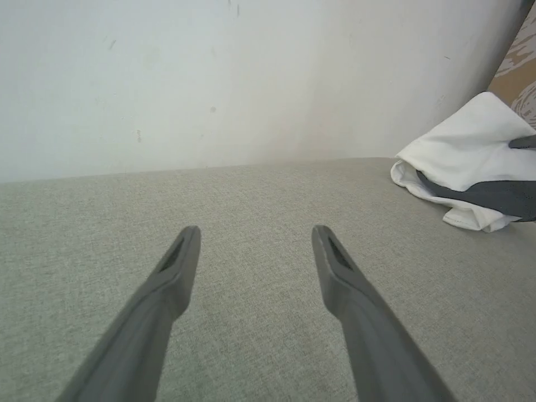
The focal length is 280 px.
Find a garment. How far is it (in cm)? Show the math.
Location: (484, 177)
Endpoints: (449, 223), (531, 127)
Apparent size = √((531 − 449)² + (223 − 127)²) = 126 px
Actual size ≈ 14.0 cm
Depth = focal length × actual size ÷ apparent size = 280 × 14.0 ÷ 126 = 31.1 cm
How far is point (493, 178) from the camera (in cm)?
32.0
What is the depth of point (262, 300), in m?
0.175
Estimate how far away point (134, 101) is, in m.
0.407
